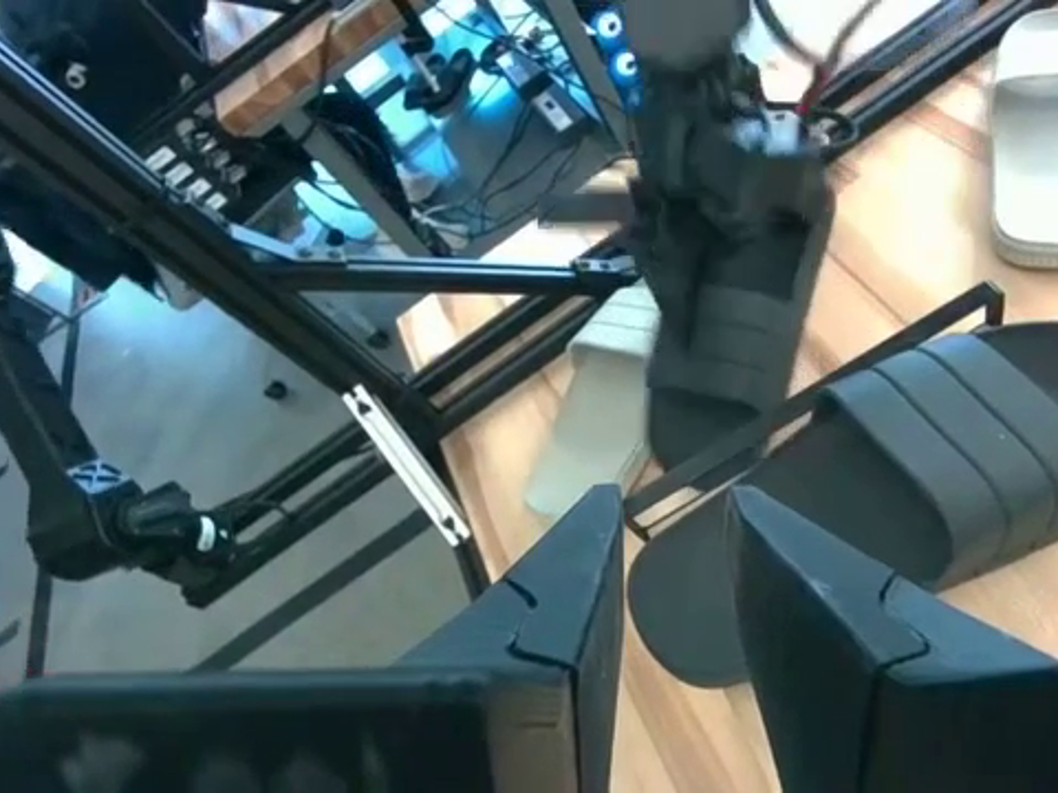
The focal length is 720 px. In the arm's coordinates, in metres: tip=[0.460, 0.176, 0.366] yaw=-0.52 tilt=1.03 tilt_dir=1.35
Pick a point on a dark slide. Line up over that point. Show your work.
Dark slide: at (970, 448)
Going straight down, the gripper lands at: (940, 775)
Error right in the image ≈ 0.051 m
Error up in the image ≈ 0.089 m
Image right, in the arm's axes = (cos(yaw), sin(yaw)) = (cos(-0.52), sin(-0.52)) = (0.868, -0.497)
Image up, in the arm's axes = (-sin(yaw), cos(yaw)) = (0.497, 0.868)
Move = error right × image right + error up × image up = 0.051 × (0.868, -0.497) + 0.089 × (0.497, 0.868) = (0.089, 0.052) m
New position = tip + move = (0.460, 0.176) + (0.089, 0.052) = (0.549, 0.228) m
Length of the move = √(0.089² + 0.052²) = 0.103 m
Lined up already (within 0.02 m)? 0.103 ≥ 0.02, so no
